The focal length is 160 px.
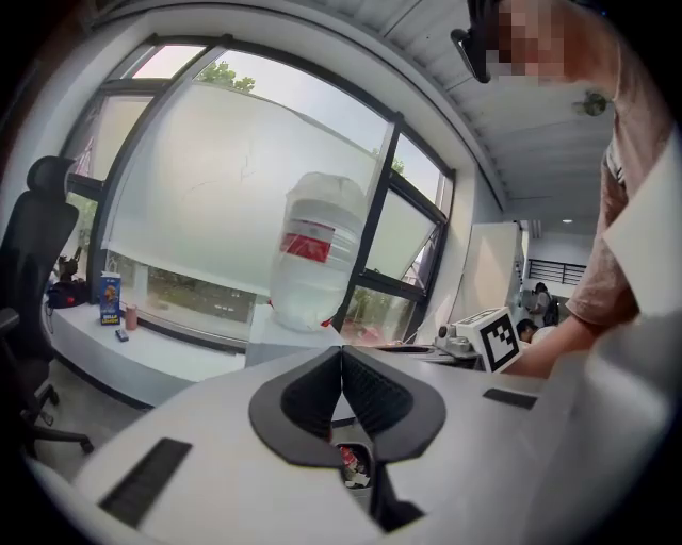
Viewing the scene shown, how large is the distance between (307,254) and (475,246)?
5.003 feet

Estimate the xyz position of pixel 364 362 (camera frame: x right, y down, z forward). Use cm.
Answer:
(1.4, 4.9, 8.0)

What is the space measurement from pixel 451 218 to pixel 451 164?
69.3cm

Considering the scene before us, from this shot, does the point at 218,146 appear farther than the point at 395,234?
No

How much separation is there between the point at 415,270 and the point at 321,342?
4.503 ft

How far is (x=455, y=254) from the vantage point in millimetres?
1340

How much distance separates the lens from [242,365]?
0.74 m

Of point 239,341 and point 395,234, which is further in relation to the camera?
point 395,234

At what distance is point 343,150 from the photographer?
3.248 feet

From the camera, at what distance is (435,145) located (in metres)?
1.28

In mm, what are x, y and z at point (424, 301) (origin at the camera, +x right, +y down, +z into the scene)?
(853, 308, 1497)

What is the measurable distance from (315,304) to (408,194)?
1269mm

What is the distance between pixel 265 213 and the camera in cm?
85.6

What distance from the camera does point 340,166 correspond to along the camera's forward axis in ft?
3.28

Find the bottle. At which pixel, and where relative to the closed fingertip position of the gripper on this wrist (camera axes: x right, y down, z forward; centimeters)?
[314, 250], offset (-7.2, -10.7, 29.9)

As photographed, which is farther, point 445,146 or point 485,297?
point 445,146

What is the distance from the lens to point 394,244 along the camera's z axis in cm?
131.8

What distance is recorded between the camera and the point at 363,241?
1053 mm
